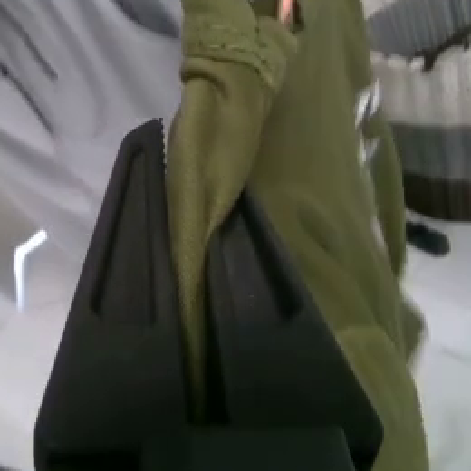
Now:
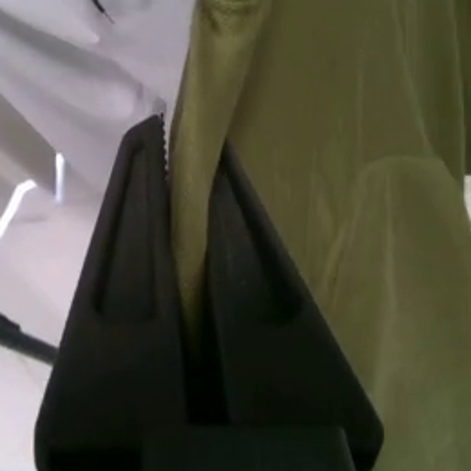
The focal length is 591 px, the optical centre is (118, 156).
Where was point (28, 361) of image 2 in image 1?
out of view
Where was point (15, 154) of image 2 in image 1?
out of view
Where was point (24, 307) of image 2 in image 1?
out of view
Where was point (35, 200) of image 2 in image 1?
out of view
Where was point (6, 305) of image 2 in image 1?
out of view
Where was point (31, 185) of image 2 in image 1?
out of view
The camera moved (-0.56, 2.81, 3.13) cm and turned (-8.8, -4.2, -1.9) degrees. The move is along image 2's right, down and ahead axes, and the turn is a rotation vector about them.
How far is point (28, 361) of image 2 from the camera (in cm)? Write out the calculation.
Match in image 1: out of view, so can't triangulate
Depth ~ 126.5 cm
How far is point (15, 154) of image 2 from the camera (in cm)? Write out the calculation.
Match in image 1: out of view, so can't triangulate
Depth ~ 140.5 cm
